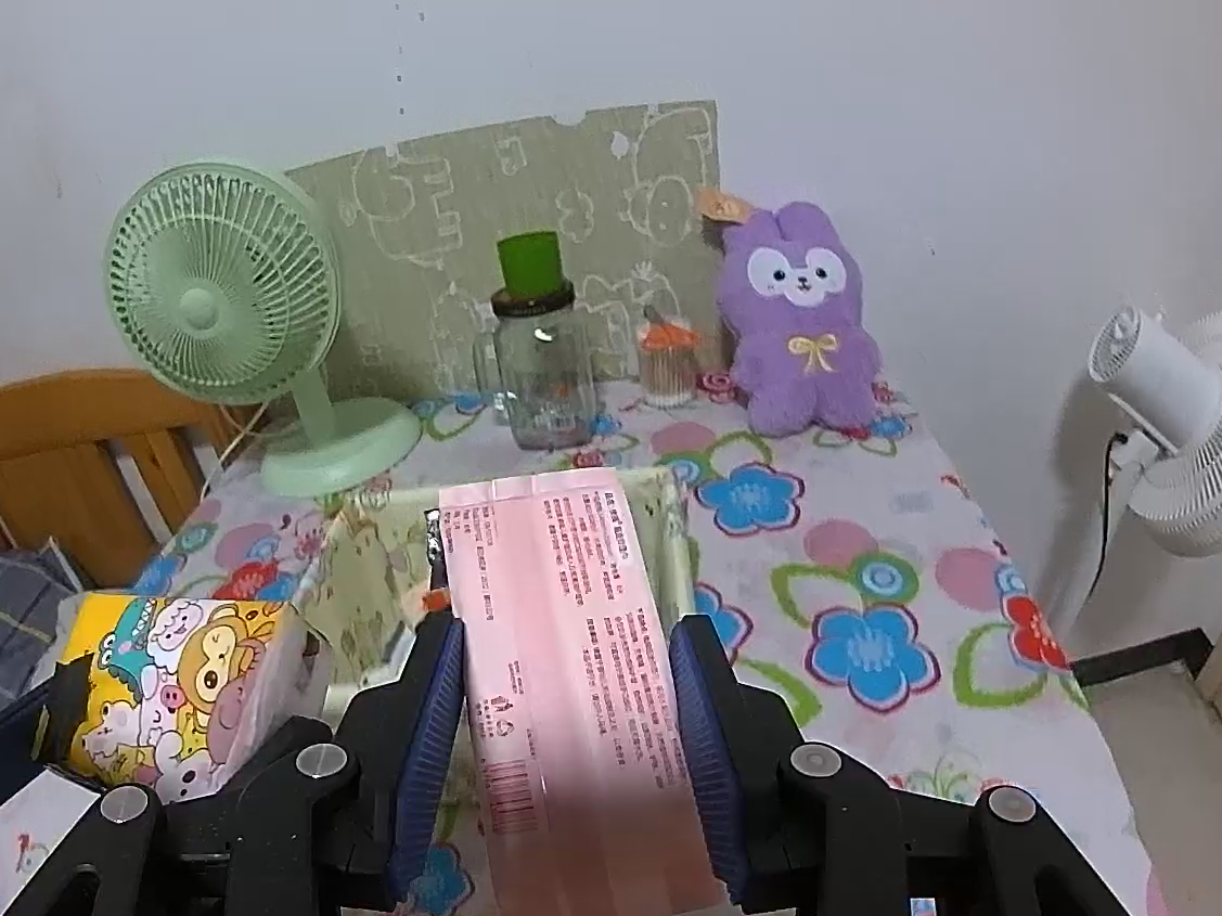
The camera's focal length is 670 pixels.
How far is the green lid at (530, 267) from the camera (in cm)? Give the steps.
True size ≈ 5.4 cm
Endpoints: (525, 234), (535, 298)
Size in the image = √((535 - 525)² + (298 - 234)²) = 65 px
Distance from the camera = focal length · true size / size in the image = 670 · 5.4 / 65 = 55.7 cm
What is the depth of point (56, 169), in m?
0.599
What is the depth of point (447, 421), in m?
0.680
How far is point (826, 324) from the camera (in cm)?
53.3
